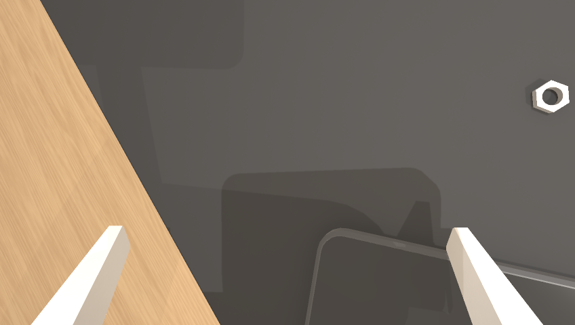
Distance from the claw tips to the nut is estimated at 0.11 m.
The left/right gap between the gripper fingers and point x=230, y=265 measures 0.03 m to the left.
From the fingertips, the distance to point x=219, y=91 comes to 0.08 m.
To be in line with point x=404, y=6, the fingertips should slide 0.05 m to the right.
